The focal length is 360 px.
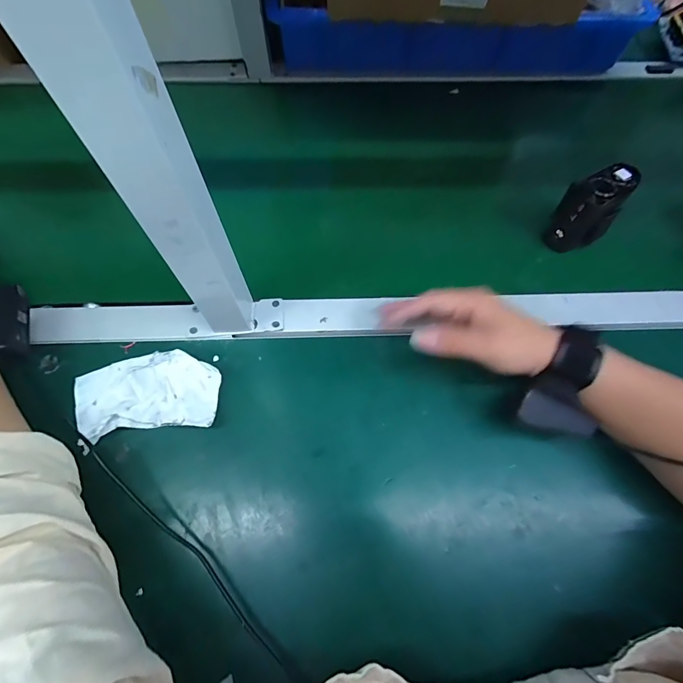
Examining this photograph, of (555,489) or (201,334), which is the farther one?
(201,334)

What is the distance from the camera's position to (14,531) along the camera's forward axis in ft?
0.68

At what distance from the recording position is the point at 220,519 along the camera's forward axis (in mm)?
307

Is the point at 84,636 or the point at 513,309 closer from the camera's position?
the point at 84,636

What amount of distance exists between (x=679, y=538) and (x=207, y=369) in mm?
425

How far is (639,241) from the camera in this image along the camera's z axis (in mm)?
538

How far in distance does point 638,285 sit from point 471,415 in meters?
0.48

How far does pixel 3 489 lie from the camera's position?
8.60 inches

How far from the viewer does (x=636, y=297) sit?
39.0 centimetres

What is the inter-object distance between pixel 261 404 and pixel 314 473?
0.278 ft

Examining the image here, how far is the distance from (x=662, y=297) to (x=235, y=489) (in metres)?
0.48

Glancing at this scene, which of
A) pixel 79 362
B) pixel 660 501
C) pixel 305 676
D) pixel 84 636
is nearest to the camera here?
pixel 84 636

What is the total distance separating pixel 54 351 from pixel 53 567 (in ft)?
0.80

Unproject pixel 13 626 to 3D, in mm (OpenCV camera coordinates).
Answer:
(-153, 133, 168)

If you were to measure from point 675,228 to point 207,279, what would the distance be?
589mm

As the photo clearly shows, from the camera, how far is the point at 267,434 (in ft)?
1.16

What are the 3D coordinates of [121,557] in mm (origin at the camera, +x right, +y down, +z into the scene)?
(-175, 172, 287)

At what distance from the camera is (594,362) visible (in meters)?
0.29

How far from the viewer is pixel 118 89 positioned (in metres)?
0.16

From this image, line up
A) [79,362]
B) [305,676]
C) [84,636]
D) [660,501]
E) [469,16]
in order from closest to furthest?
[84,636] < [305,676] < [660,501] < [79,362] < [469,16]

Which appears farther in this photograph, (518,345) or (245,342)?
(245,342)

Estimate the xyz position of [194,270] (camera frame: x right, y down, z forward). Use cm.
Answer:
(-11.3, -5.5, 27.8)

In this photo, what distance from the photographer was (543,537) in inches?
12.46
